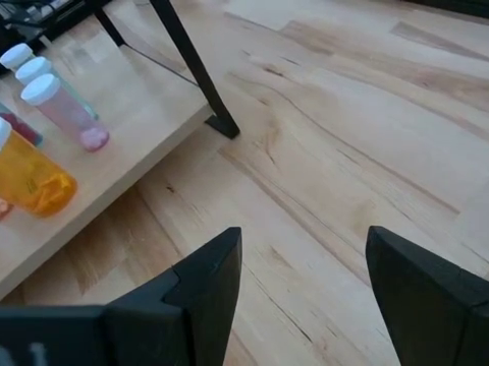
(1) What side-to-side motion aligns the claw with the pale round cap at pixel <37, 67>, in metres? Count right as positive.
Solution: -0.195
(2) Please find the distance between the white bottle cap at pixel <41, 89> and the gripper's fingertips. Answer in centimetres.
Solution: 23.3
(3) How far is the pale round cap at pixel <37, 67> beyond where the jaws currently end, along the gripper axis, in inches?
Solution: 7.0
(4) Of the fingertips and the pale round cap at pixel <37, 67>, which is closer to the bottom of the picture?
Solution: the fingertips
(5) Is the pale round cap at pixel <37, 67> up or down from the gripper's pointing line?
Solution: up
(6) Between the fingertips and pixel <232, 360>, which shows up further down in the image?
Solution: pixel <232, 360>
